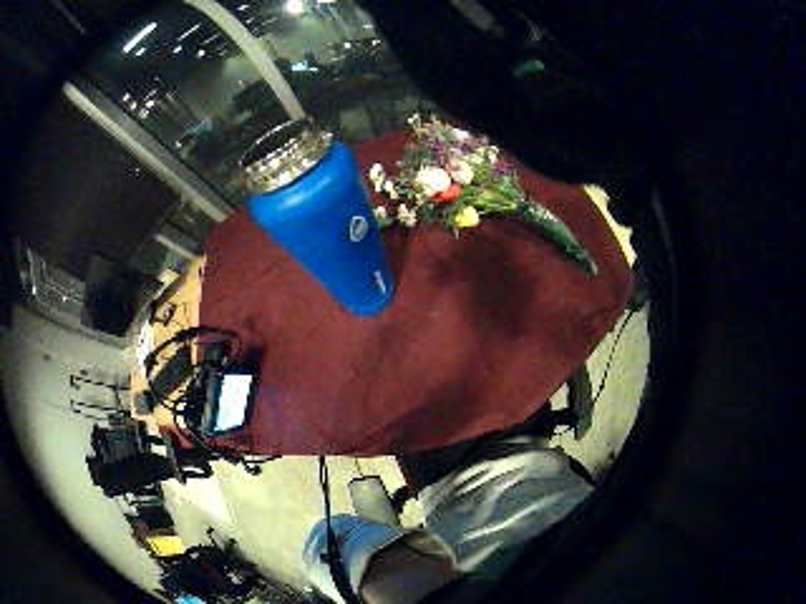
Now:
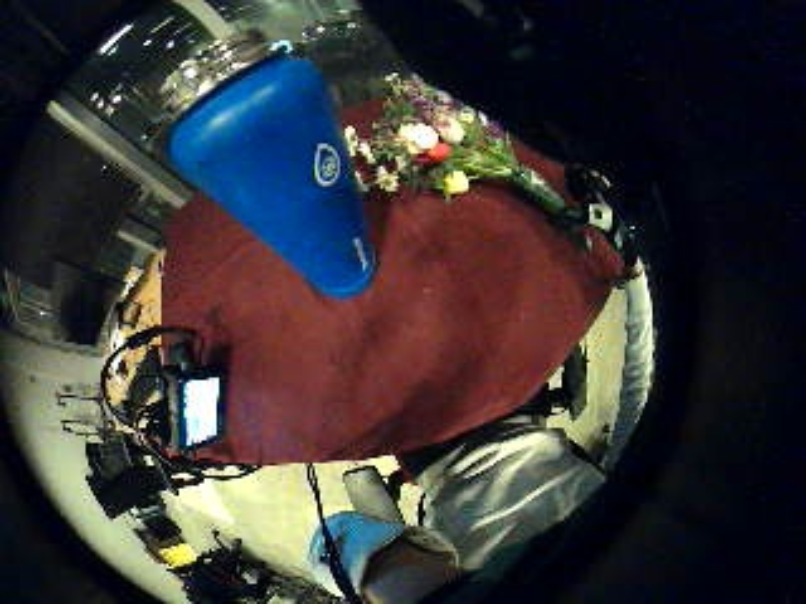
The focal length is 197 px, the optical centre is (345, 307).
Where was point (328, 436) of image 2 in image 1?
[343, 433]
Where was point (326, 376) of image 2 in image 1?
[345, 381]
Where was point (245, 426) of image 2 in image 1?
[269, 419]
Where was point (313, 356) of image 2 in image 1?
[336, 363]
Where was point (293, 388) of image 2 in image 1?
[316, 389]
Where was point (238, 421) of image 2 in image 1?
[263, 414]
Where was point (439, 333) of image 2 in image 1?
[445, 350]
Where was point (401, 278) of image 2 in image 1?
[415, 301]
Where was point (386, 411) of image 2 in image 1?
[395, 415]
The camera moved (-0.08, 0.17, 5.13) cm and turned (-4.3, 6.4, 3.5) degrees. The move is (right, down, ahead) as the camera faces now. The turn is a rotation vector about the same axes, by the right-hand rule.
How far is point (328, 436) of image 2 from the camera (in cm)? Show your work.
Same point in image 1: (343, 433)
Lens distortion: too large to triangulate
Estimated depth: about 24.4 cm
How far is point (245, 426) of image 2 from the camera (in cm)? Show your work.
Same point in image 1: (269, 419)
Lens distortion: too large to triangulate
Estimated depth: about 26.3 cm
